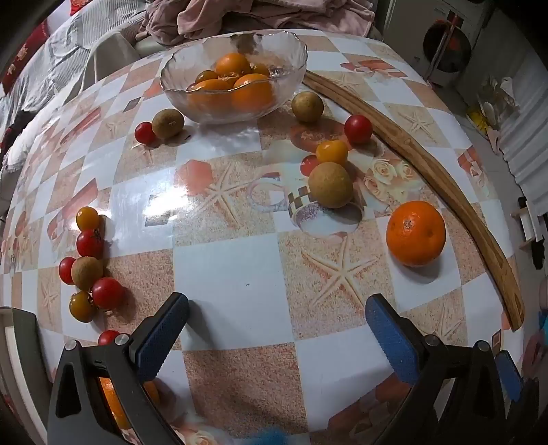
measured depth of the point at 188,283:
11.4 centimetres
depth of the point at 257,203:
13.0 centimetres
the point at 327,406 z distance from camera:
9.0 centimetres
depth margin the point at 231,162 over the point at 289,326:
3.4 centimetres
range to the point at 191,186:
13.5 centimetres
